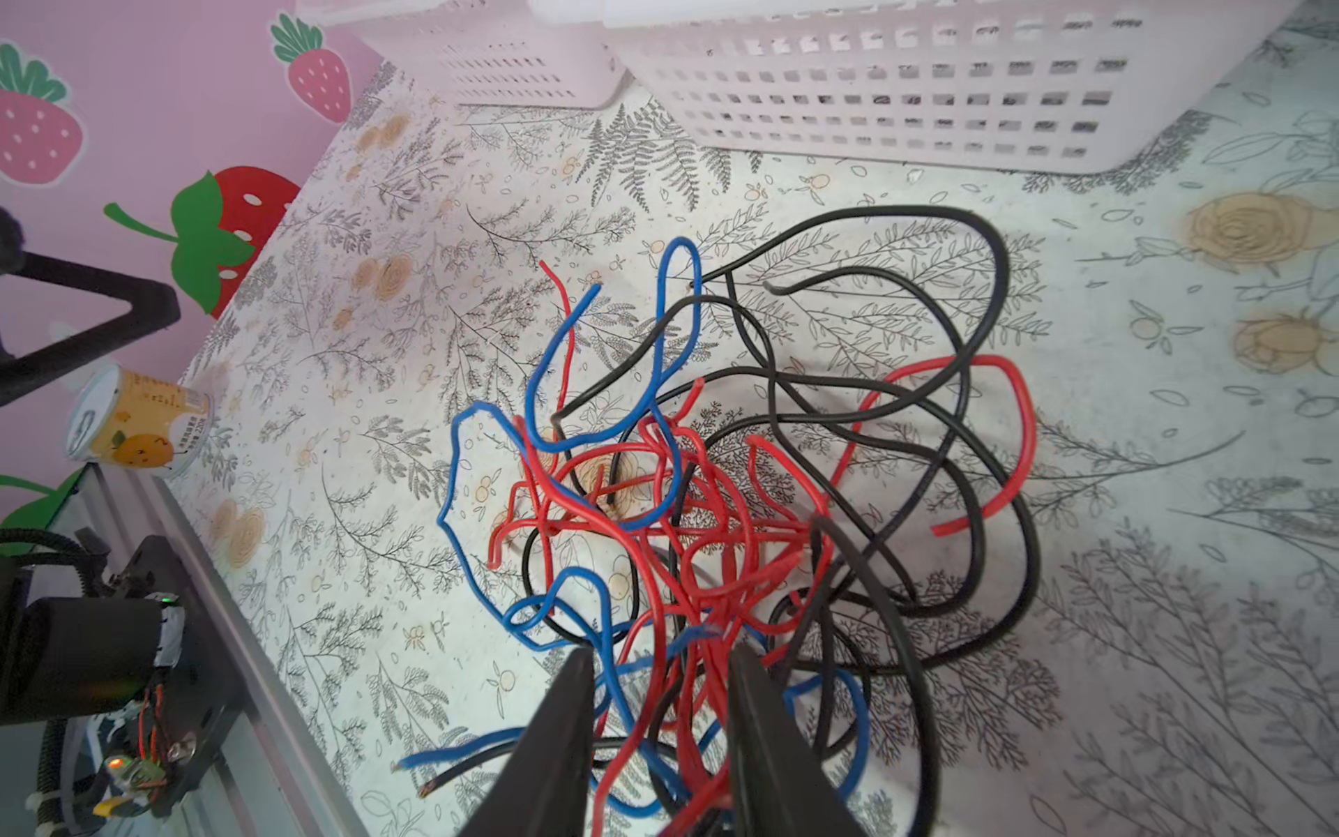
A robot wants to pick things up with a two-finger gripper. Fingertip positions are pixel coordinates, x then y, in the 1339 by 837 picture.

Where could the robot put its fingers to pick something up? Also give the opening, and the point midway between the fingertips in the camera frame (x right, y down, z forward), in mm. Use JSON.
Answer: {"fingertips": [[958, 468], [1043, 528]], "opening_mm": 28, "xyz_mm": [113, 27, 157]}

